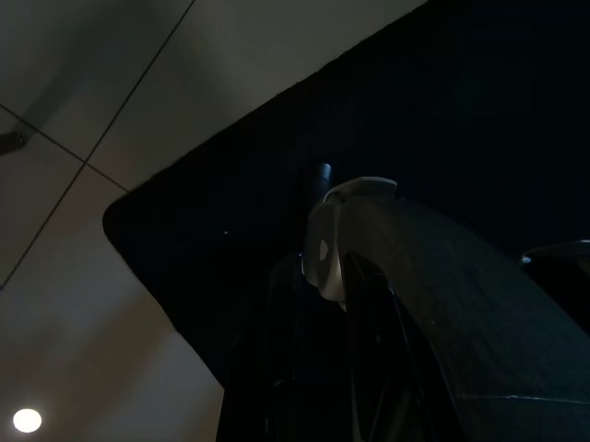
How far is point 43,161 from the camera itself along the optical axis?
62.3 cm

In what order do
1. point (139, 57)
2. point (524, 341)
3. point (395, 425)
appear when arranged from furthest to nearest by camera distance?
1. point (139, 57)
2. point (524, 341)
3. point (395, 425)

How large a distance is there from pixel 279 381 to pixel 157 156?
620mm

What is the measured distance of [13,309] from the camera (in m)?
0.663

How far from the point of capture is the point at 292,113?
2.058 ft

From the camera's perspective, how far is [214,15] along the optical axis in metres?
0.600

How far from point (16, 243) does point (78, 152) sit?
0.195 meters

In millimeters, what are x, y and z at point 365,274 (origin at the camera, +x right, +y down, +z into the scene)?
(16, 14, 92)

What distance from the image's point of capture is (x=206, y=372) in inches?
28.23

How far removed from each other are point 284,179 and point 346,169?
10.7 cm

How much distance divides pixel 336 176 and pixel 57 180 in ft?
1.545

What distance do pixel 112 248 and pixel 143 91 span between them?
0.905ft

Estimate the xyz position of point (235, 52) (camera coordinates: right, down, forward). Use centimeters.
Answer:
(-10.2, -27.2, 60.9)

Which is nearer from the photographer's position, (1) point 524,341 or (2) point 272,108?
(1) point 524,341

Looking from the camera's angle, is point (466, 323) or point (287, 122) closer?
point (466, 323)

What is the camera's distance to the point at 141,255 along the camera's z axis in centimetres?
65.6

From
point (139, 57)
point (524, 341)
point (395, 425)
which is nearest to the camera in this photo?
point (395, 425)

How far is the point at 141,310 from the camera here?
2.240 feet

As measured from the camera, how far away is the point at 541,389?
8.3 cm

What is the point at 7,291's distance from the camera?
0.656 metres

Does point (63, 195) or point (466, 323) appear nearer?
point (466, 323)

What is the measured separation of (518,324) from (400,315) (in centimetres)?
6.9

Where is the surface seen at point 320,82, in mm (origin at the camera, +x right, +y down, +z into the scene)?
(37, -228, 626)
